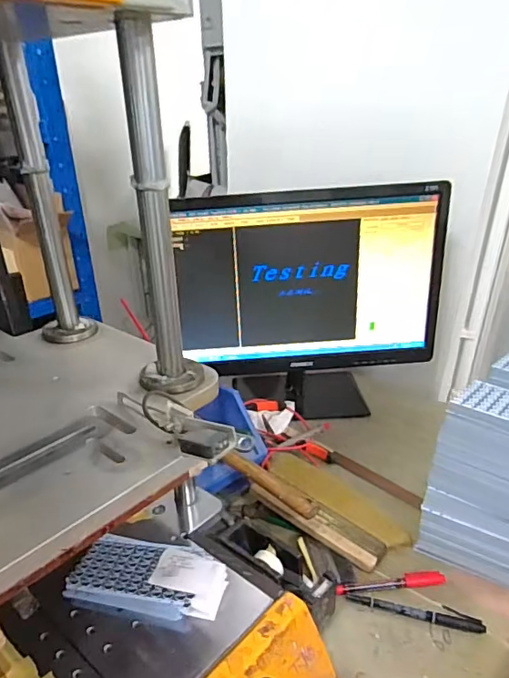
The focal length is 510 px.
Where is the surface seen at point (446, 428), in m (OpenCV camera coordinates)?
(0.201, 0.098, 0.531)

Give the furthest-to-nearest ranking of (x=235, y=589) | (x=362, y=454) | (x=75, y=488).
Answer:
1. (x=362, y=454)
2. (x=235, y=589)
3. (x=75, y=488)

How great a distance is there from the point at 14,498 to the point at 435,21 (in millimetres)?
866

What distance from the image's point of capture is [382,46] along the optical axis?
0.892 meters

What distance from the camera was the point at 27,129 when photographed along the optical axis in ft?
1.679

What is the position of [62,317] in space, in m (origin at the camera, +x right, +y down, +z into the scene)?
(-0.220, -0.020, 0.581)

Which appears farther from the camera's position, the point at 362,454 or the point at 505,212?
the point at 362,454

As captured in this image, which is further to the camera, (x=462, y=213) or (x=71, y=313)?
(x=462, y=213)

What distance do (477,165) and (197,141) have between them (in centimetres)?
181.8

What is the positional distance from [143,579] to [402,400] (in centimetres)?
68.3

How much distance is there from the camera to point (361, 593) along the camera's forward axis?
1.728 ft

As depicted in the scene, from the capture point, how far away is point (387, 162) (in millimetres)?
932

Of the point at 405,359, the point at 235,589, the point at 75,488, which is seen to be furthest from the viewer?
the point at 405,359

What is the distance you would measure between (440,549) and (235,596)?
0.243 metres

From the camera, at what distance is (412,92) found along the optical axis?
2.894 feet

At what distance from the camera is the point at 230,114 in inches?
43.10

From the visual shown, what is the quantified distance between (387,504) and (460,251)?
0.458 m

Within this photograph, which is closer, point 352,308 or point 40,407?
point 40,407

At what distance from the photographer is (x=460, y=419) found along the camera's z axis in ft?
1.699

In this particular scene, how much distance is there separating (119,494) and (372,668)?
0.315m

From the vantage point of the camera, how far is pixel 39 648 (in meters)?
0.381

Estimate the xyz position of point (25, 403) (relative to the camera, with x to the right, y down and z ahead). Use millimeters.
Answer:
(-209, 61, 450)

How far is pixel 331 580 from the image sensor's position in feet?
1.533
